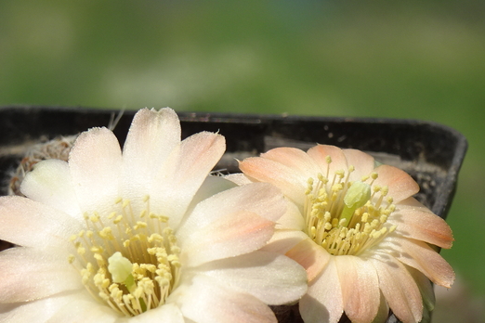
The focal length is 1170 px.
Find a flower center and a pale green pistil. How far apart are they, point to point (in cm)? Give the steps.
Flower center: pixel (127, 258), depth ≈ 14.3 cm
Pale green pistil: pixel (355, 199), depth ≈ 14.3 cm
Gap across the image ≈ 2.9 cm
Depth gap = 14.3 − 14.3 = 0.0 cm
Straight-line distance = √(gap across the image² + depth gap²) = √(2.9² + 0.0²) = 2.9 cm
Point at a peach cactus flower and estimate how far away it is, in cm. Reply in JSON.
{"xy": [133, 270], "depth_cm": 13.8}
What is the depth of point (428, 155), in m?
0.188
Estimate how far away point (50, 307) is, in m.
0.132
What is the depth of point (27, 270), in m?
0.134
